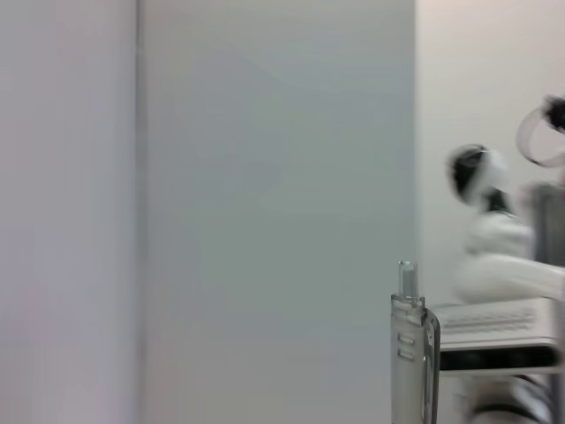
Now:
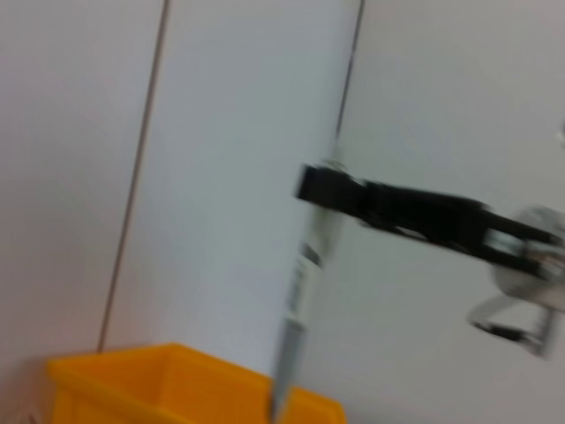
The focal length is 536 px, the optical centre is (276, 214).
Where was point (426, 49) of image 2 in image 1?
[214, 101]
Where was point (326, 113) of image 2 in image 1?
[122, 174]
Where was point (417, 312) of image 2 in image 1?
[242, 359]
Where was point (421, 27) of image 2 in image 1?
[205, 80]
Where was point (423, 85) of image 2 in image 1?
[216, 136]
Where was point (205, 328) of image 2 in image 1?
out of view
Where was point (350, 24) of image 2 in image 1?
[134, 78]
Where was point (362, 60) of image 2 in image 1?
[152, 113]
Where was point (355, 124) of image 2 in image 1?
[155, 179]
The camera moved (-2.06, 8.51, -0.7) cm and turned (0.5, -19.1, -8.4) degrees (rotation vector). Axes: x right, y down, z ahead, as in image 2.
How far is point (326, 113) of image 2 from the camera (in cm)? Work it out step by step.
Match in image 1: (122, 174)
Lens distortion: small
With the camera's turn undone = (122, 174) rotated by (-0.5, 19.1, 8.4) degrees = (311, 172)
Parallax in y = 172 - 113 = 59 px
Pixels from centre = 172 - 214 = -42 px
Depth = (focal length × move down - pixels from centre × move ahead) / parallax = (536 × 8.51 - (-42) × (-0.7)) / 59 = (4561.36 - 29.4) / 59 = 4531.96 / 59 = 76.8 cm
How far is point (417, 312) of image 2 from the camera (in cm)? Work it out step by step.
Match in image 1: (242, 359)
Lens distortion: small
With the camera's turn undone = (242, 359) rotated by (-0.5, 19.1, 8.4) degrees = (401, 375)
Parallax in y = 375 - 312 = 63 px
Pixels from centre = 375 - 214 = 161 px
Depth = (focal length × move down - pixels from centre × move ahead) / parallax = (536 × 8.51 - 161 × (-0.7)) / 63 = (4561.36 - (-112.7)) / 63 = 4674.06 / 63 = 74.2 cm
